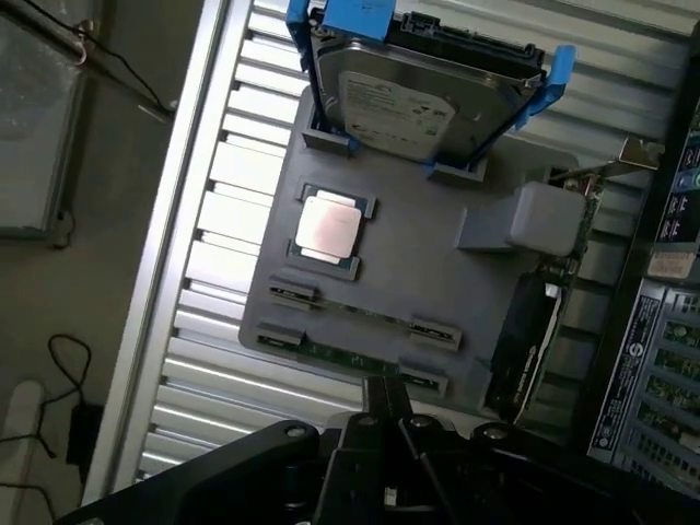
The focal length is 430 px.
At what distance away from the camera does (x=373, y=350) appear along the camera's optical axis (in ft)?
1.086

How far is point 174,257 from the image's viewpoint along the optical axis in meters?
0.339

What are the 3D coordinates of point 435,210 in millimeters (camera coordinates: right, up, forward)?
(66, 43, 326)

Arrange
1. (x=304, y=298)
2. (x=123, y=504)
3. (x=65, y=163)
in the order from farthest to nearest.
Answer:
1. (x=65, y=163)
2. (x=304, y=298)
3. (x=123, y=504)

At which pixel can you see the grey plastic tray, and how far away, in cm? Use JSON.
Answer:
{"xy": [438, 279], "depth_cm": 32.7}

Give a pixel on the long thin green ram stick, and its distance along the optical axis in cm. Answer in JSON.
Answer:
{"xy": [341, 354], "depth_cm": 32.9}

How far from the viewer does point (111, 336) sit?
3.997 feet

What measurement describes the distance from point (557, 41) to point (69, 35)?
0.510 meters

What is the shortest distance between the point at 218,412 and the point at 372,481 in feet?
0.973

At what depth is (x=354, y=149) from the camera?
322mm

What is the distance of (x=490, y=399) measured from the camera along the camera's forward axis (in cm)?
28.5

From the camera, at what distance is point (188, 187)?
13.29 inches

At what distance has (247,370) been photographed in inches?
13.45

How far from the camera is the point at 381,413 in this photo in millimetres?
121

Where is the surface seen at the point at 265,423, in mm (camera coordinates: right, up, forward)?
(-67, -125, 343)

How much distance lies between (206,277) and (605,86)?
0.343m

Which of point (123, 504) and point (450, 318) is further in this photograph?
point (450, 318)

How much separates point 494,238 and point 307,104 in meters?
0.182

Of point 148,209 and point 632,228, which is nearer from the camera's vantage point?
point 632,228
